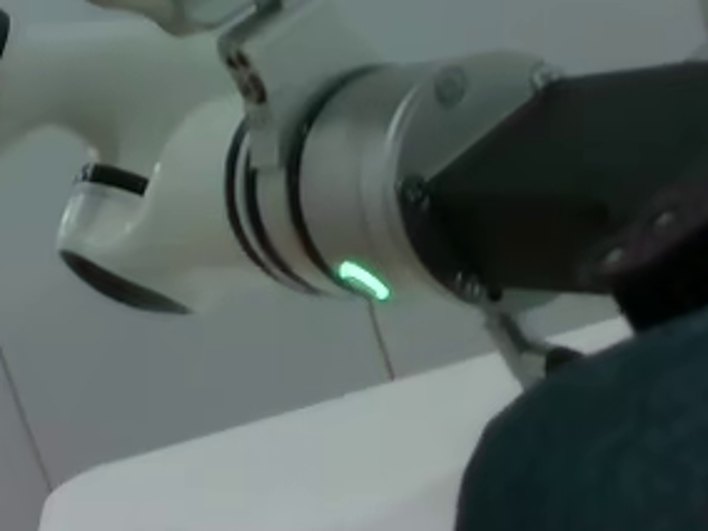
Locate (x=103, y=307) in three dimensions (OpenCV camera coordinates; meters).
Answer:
(-0.236, 0.041, 1.416)

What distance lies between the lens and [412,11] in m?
1.37

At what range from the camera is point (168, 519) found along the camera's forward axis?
637mm

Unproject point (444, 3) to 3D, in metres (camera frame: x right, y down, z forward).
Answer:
(0.083, -0.237, 1.368)

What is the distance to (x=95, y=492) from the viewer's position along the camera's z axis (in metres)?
0.68

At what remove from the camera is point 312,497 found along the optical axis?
623mm

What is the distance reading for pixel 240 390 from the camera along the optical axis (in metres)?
1.45

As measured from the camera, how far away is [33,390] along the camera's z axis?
1430 millimetres

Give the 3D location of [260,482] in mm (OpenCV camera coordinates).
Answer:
(-40, 92, 649)

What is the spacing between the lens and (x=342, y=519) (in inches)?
23.51

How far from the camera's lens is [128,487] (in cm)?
67.7

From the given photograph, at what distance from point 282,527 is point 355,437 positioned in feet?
0.25

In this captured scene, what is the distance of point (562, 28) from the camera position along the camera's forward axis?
4.524ft
